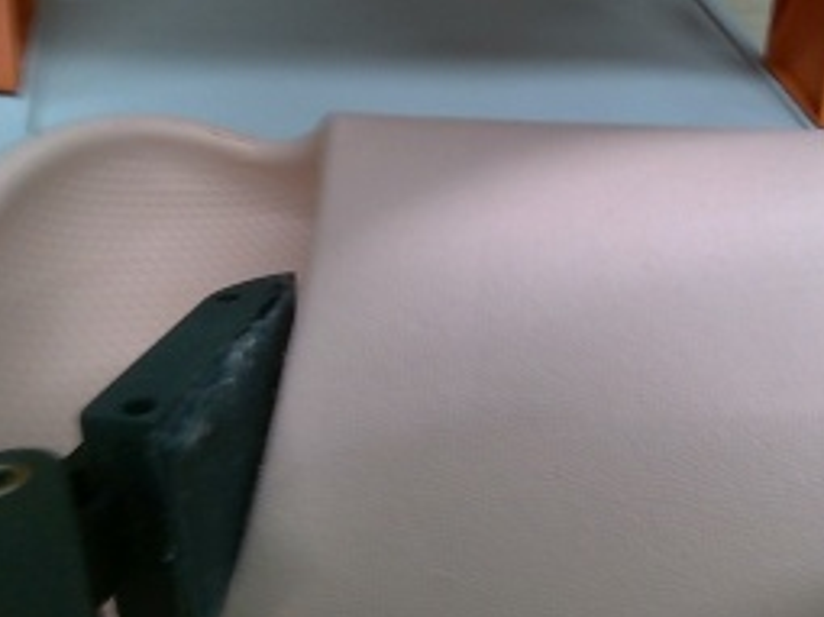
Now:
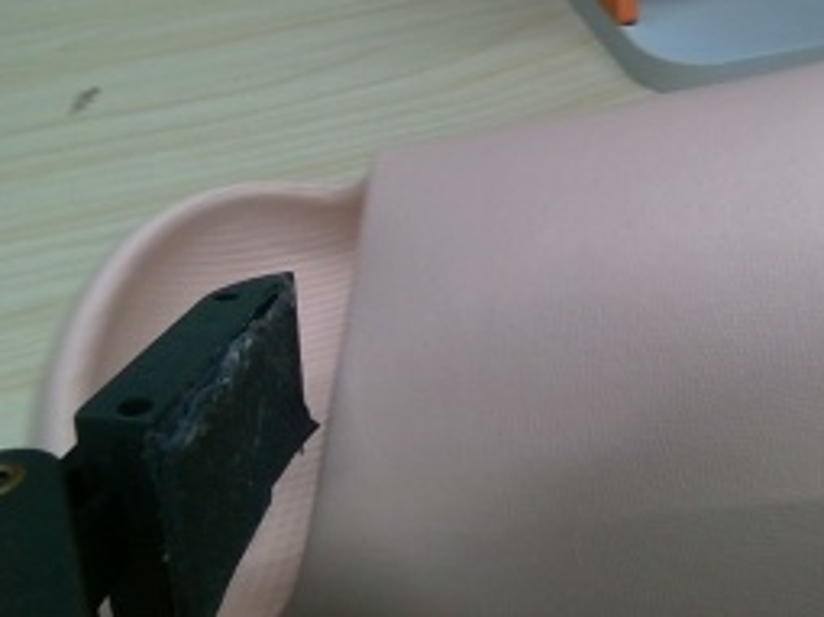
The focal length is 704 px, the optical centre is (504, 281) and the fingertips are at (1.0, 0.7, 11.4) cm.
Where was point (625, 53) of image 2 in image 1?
out of view
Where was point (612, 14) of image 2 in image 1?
out of view
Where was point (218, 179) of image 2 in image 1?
out of view
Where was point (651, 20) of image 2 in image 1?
[51, 96]
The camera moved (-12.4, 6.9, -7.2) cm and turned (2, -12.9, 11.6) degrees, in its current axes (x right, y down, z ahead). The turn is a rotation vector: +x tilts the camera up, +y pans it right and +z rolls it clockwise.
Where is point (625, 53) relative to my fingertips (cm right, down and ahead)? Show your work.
Same point in image 1: out of view, so can't triangulate
Depth by eye ≈ 23.8 cm
Right of the camera = (x − centre x) × depth / focal length = (625 − 504) × 23.8 / 704 = 4.1 cm
Down from the camera = (y − centre y) × depth / focal length = (53 − 281) × 23.8 / 704 = -7.7 cm
From the fingertips = (right, down, depth) − fingertips = (4.1, -7.7, 23.8) − (1.0, 0.7, 11.4) = (3.1, -8.4, 12.4) cm
Between the fingers? no
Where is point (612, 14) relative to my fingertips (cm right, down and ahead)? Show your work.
Same point in image 1: out of view, so can't triangulate
Depth by eye ≈ 24.1 cm
Right of the camera = (x − centre x) × depth / focal length = (612 − 504) × 24.1 / 704 = 3.7 cm
Down from the camera = (y − centre y) × depth / focal length = (14 − 281) × 24.1 / 704 = -9.1 cm
From the fingertips = (right, down, depth) − fingertips = (3.7, -9.1, 24.1) − (1.0, 0.7, 11.4) = (2.7, -9.8, 12.7) cm
Between the fingers? no
